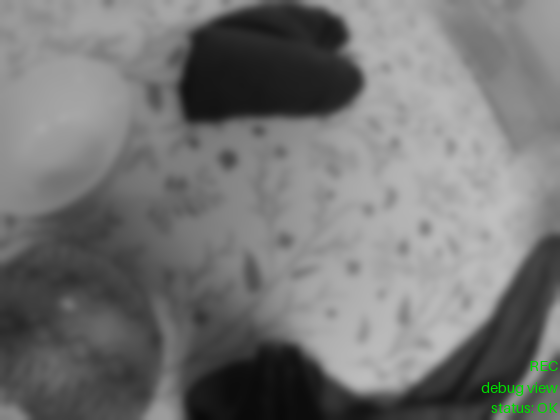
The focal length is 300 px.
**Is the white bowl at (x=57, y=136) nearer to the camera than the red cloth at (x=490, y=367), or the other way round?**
The white bowl

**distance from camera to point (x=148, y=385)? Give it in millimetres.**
135 millimeters

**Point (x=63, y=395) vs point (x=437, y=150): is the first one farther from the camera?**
No

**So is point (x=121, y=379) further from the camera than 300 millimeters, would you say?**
No

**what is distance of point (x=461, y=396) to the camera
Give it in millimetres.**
208 millimeters

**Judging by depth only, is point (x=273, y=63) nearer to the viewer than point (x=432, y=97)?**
Yes

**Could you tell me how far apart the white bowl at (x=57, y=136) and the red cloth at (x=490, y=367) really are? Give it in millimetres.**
467 millimeters

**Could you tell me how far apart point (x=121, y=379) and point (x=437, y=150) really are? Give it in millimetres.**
368 millimeters

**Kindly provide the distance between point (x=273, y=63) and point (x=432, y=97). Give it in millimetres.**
245 millimeters

